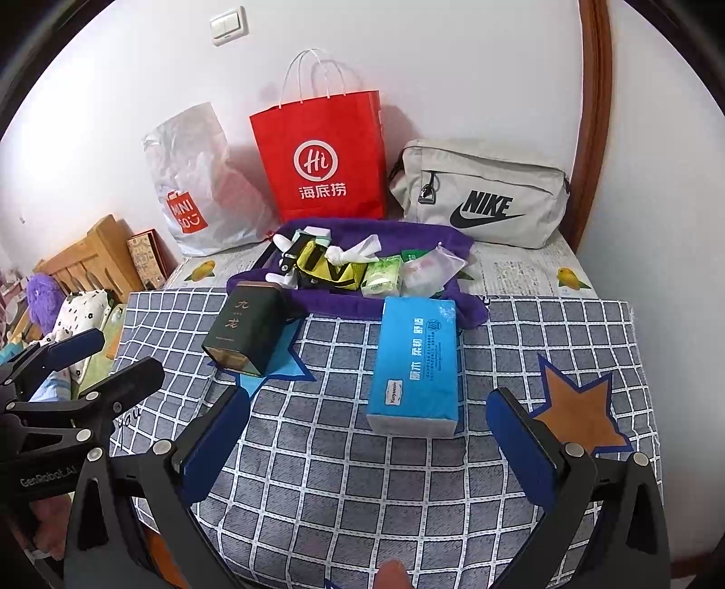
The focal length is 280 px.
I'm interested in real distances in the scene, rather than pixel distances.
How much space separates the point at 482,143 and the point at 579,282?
32.3cm

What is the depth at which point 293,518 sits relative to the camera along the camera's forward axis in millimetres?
227

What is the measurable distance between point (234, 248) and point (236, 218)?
92 millimetres

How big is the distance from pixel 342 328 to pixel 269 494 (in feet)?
0.80

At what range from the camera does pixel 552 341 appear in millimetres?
333

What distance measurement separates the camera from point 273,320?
0.37 metres

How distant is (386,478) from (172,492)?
0.25m

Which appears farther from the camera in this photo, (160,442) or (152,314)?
(152,314)

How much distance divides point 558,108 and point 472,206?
37.5 cm

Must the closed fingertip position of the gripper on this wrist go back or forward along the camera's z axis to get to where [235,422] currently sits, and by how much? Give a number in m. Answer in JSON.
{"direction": "back", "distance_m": 0.036}

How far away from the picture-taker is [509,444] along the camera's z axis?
0.08 metres

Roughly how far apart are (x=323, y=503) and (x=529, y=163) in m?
0.61

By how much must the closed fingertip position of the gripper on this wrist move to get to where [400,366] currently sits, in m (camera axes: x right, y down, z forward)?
(0.032, 0.023, 0.148)

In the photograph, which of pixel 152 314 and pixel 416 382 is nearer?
pixel 416 382

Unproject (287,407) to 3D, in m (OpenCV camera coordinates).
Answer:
(-0.099, 0.121, 0.317)

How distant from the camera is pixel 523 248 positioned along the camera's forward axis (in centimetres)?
48.8

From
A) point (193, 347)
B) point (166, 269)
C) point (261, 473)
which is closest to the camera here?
point (261, 473)

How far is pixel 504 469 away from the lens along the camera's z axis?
0.23m

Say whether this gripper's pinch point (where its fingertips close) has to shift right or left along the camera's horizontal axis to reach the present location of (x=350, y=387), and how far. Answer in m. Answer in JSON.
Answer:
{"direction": "left", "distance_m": 0.023}

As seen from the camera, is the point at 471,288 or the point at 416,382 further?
the point at 471,288

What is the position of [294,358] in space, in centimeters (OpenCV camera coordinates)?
(-10.0, 6.8, 36.6)

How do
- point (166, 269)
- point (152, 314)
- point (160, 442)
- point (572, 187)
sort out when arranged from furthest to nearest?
point (166, 269), point (572, 187), point (152, 314), point (160, 442)

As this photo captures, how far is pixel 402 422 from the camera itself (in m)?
0.25

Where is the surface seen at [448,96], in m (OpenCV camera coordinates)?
(0.169, -0.445, 0.446)

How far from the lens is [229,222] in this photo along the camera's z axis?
19.62 inches

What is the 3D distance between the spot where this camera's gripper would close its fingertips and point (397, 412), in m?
0.14

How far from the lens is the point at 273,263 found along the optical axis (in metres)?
0.49
